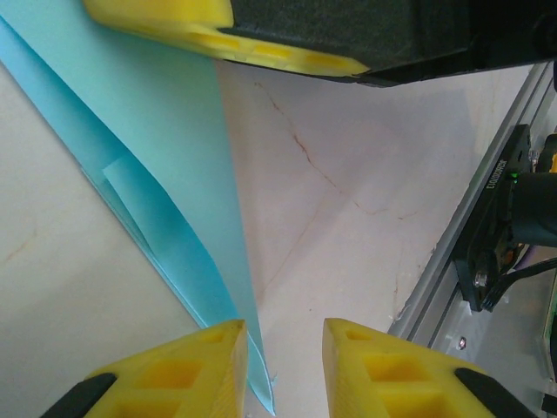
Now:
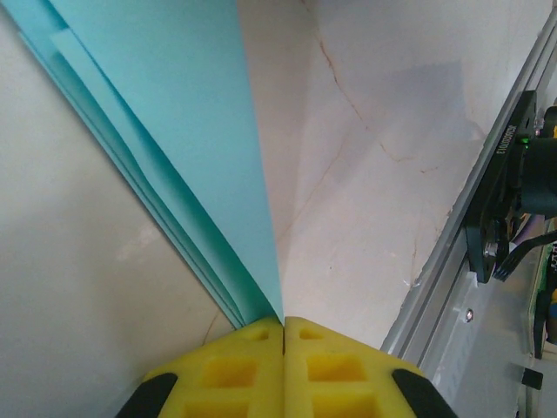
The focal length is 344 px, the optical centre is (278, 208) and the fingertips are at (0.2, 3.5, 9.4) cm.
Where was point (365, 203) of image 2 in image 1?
[341, 253]
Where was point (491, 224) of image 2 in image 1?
[480, 256]
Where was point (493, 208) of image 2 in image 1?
[482, 241]
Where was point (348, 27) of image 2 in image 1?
[319, 117]
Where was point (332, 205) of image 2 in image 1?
[309, 259]
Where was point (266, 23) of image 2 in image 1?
[248, 132]
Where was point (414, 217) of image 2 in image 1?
[394, 258]
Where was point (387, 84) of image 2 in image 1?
[359, 153]
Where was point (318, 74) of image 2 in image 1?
[293, 158]
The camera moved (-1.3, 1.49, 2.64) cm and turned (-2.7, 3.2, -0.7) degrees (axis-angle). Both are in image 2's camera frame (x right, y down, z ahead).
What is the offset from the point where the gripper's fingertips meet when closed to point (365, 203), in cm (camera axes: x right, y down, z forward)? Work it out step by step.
Match in image 1: (341, 253)
Lens distortion: small
Corrected for the turn = (341, 253) rotated by (2.7, -3.2, 0.7) degrees = (321, 237)
Parallax in x = 321 - 365 = -44 px
Pixels from centre = 321 - 278 = 43 px
Depth = (focal length * move right - pixels from centre * move ahead) / parallax = (344 * (-1.3) - 43 * 2.64) / (-44) = (-447.2 - 113.52) / (-44) = -560.72 / (-44) = 12.7 cm
Right of the camera = (x - centre x) * depth / focal length = (365 - 278) * 12.7 / 344 = 3.2 cm
Down from the camera = (y - centre y) * depth / focal length = (203 - 208) * 12.7 / 344 = -0.2 cm
From the fingertips = (right, down, depth) - fingertips = (3.2, -0.2, 12.7) - (0.2, 3.5, 9.4) = (3.0, -3.7, 3.3) cm
Between the fingers? no
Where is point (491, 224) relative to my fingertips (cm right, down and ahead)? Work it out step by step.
Match in image 1: (480, 256)
Lens distortion: small
Corrected for the turn = (480, 256) rotated by (2.7, -3.2, 0.7) degrees = (453, 241)
Parallax in x = 453 - 491 = -38 px
Pixels from centre = 453 - 278 = 175 px
Depth = (focal length * move right - pixels from centre * move ahead) / parallax = (344 * (-1.3) - 175 * 2.64) / (-38) = (-447.2 - 462) / (-38) = -909.2 / (-38) = 23.9 cm
Right of the camera ≈ 15.0 cm
Down from the camera ≈ 1.1 cm
From the fingertips = (right, down, depth) - fingertips = (15.0, 1.1, 23.9) - (0.2, 3.5, 9.4) = (14.8, -2.4, 14.5) cm
Between the fingers? no
